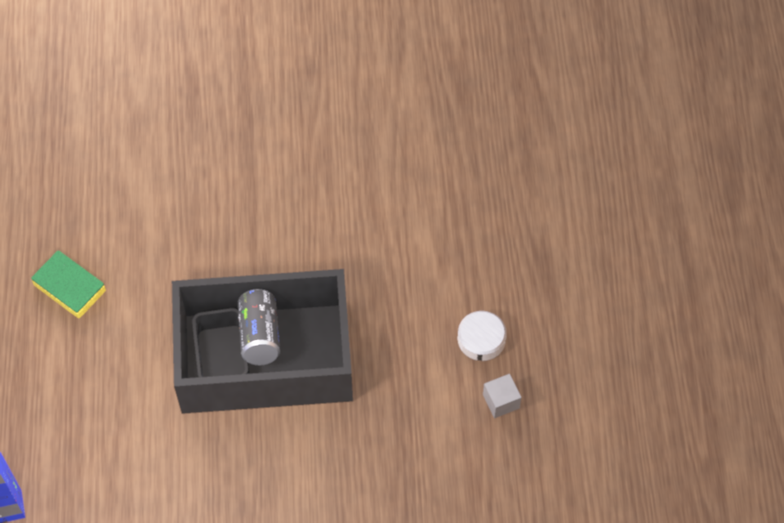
Query: distance camera the sponge at (68, 283)
Round it.
Result: 10 feet.
Query: So is the point at (309, 368) further from the camera than 4 feet, would you say? Answer yes or no.
Result: Yes.
Query: Please tell me the depth of the bin at (218, 343) as seen from the camera. Round it.
Result: 10 feet.
Query: Range to the can at (482, 336)? Round it.
Result: 10 feet.
Query: Not the pixel distance, the real one: how far is the can at (482, 336) from the point at (309, 368)? Round it.
Result: 1 foot.
Query: What distance is the block at (501, 395) from the camera at? Round it.
Result: 10 feet.
Query: The point at (108, 249) is how far from the bin at (218, 343)? Round it.
Result: 1 foot.
